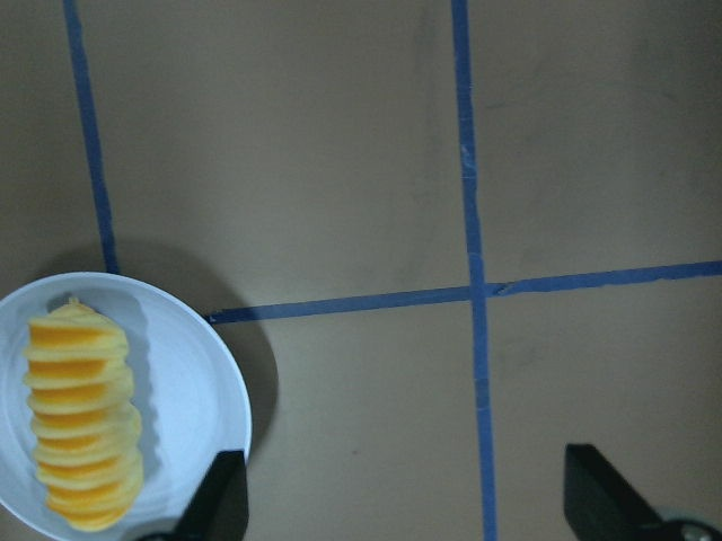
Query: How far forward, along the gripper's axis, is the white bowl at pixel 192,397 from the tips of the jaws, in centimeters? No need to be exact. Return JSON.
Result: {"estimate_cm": 21}
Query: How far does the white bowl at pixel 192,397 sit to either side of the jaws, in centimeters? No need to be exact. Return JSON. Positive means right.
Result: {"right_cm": -13}
